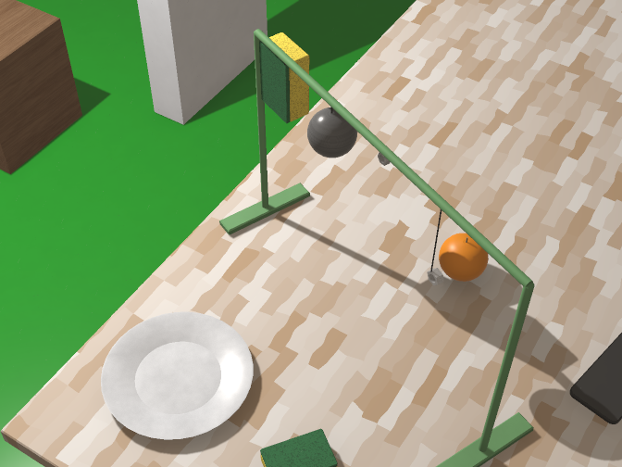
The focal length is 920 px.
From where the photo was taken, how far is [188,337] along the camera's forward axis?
136.0cm

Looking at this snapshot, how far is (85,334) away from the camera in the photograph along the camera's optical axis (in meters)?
2.384

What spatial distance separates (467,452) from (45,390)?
59.4 centimetres

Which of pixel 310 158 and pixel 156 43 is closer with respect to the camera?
pixel 310 158

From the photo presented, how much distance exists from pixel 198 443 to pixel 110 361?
18.3 centimetres

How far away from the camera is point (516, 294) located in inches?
56.16

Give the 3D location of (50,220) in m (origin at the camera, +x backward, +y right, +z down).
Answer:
(-2.655, -0.752, -0.036)

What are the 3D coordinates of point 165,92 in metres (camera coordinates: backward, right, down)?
(-2.877, -0.456, -0.442)

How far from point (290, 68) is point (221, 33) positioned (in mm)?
1754

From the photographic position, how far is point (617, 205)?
1.557 metres

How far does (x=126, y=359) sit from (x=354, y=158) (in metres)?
0.555

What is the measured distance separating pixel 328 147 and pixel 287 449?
1.313ft

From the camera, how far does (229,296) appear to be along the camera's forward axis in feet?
4.662

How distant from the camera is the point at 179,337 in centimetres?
136.0

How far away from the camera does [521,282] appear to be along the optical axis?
978 mm

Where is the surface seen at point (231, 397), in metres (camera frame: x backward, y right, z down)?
(-1.284, -0.111, 0.228)

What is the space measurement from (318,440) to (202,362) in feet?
0.719

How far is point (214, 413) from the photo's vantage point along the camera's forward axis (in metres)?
1.267

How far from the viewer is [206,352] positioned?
1.345 meters
